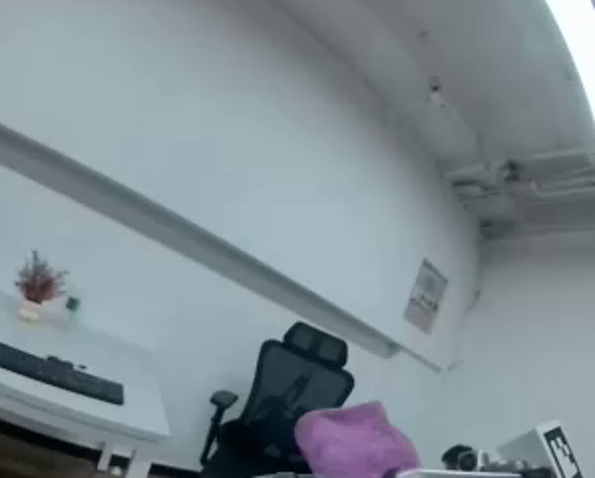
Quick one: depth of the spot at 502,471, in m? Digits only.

0.16

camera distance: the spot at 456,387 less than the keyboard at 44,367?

no

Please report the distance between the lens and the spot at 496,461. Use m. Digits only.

0.17

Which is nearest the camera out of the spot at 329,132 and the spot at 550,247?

spot at 329,132

